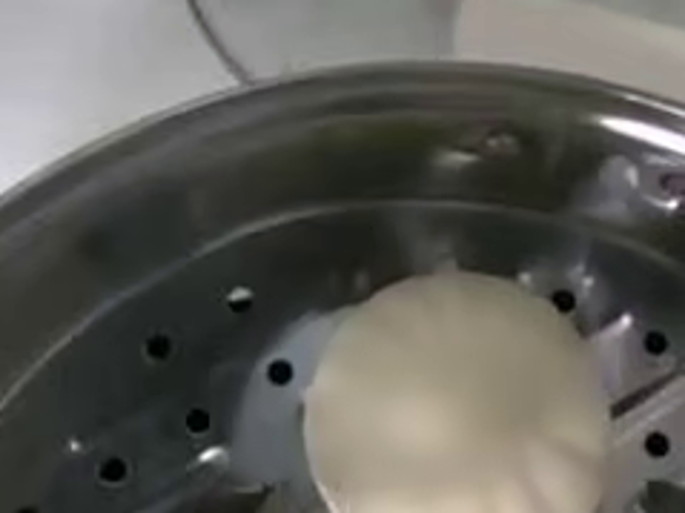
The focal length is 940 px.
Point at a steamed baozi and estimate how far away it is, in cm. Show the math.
Location: (451, 419)
Opposite edges: (301, 409), (607, 450)
Size in pixels = √((607 - 301)² + (450 - 409)²) = 309 px
Physical size ≈ 7.6 cm
Depth = focal length · physical size / size in pixels = 940 · 7.6 / 309 = 23.1 cm
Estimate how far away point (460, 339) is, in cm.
22.5
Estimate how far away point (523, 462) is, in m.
0.218
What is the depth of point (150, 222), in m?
0.221
